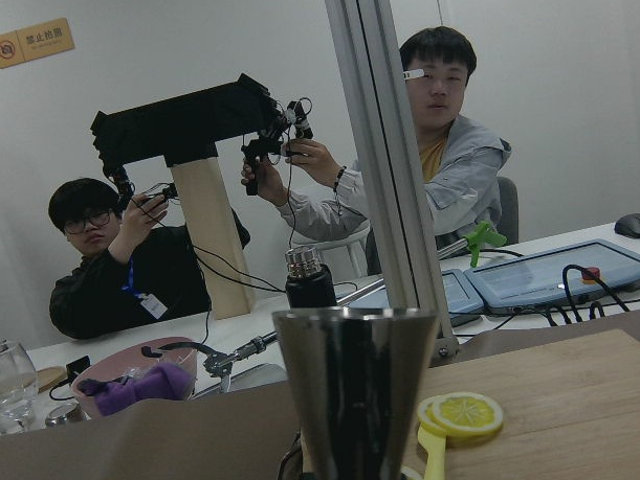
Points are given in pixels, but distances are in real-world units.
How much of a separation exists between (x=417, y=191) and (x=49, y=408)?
811 mm

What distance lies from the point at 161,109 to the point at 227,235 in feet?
1.08

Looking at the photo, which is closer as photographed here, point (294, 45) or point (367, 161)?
point (367, 161)

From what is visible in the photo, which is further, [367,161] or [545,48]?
[545,48]

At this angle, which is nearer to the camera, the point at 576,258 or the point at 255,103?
the point at 576,258

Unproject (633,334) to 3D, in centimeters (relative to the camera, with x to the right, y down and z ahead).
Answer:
(32.3, 9.7, 50.2)

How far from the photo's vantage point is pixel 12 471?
0.54 meters

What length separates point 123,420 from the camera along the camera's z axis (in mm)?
581

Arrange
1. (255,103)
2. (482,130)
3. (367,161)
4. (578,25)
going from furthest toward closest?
1. (578,25)
2. (482,130)
3. (255,103)
4. (367,161)

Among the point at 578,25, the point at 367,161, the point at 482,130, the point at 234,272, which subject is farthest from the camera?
the point at 578,25

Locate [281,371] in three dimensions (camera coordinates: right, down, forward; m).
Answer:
(-0.060, 0.205, 0.758)

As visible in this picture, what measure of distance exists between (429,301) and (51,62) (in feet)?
8.12

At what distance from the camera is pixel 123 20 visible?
7.553 feet

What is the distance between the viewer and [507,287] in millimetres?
906

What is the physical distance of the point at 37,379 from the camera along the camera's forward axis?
28.01 inches

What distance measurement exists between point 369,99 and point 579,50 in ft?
7.36

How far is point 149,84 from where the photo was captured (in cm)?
235.6

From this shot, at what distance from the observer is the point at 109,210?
1.53 metres

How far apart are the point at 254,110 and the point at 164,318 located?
2.238 feet

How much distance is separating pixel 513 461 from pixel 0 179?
2770mm

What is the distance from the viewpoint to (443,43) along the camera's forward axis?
1209 mm

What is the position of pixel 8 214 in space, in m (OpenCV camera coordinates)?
(-1.590, -0.129, 2.477)

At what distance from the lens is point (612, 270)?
856 millimetres
